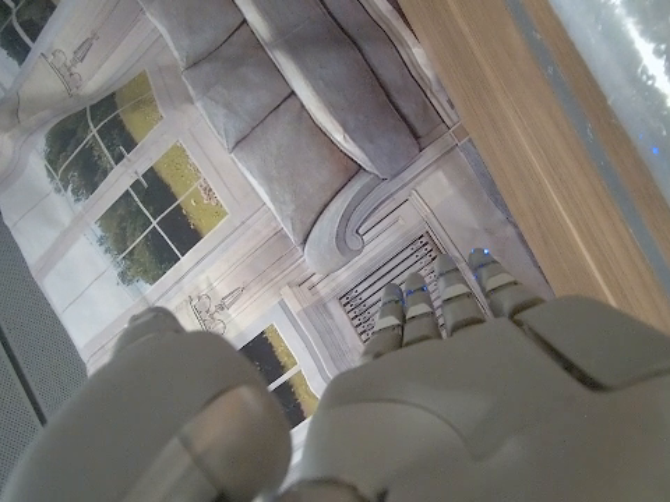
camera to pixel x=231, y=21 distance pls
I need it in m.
Looks like 0.618 m.
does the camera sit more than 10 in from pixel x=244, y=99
Yes.
